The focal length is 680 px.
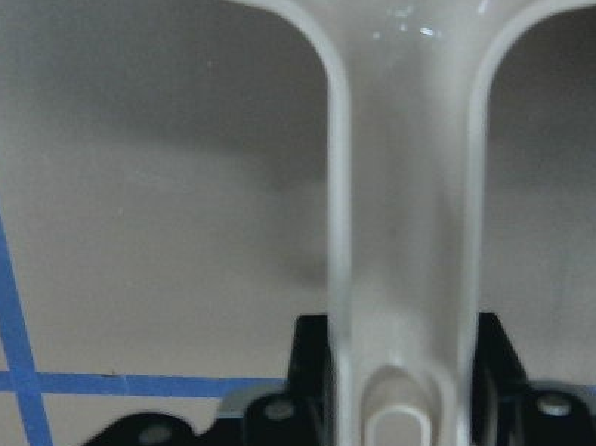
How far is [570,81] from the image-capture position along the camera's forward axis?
19.5cm

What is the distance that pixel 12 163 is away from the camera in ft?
0.723

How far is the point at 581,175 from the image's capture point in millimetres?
205

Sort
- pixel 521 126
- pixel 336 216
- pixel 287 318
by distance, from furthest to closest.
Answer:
pixel 287 318, pixel 521 126, pixel 336 216

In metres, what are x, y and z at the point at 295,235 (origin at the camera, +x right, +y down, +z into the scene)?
(-0.001, 0.004, 0.221)

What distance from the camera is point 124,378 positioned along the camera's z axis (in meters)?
0.249

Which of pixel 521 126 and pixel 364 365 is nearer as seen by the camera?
pixel 364 365

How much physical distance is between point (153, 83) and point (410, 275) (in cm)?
10.0

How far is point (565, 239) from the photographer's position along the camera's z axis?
214 millimetres

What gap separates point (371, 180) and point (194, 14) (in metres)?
0.080

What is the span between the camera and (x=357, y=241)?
6.17 inches

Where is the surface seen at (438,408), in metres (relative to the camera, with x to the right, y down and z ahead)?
(0.031, 0.041, 0.152)

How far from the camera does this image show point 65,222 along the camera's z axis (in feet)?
0.744

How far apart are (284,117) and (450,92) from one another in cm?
6.7

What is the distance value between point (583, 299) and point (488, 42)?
112 mm

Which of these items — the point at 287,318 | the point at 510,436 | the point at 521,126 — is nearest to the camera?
the point at 510,436

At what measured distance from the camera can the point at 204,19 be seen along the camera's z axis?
0.198 meters

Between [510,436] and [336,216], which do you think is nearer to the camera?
[510,436]

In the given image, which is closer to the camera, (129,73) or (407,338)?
(407,338)

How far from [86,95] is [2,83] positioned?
0.083 feet

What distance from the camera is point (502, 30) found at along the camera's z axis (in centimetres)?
14.2

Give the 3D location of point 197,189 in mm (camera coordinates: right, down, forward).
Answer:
(-32, -11, 218)

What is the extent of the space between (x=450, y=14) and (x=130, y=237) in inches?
5.02
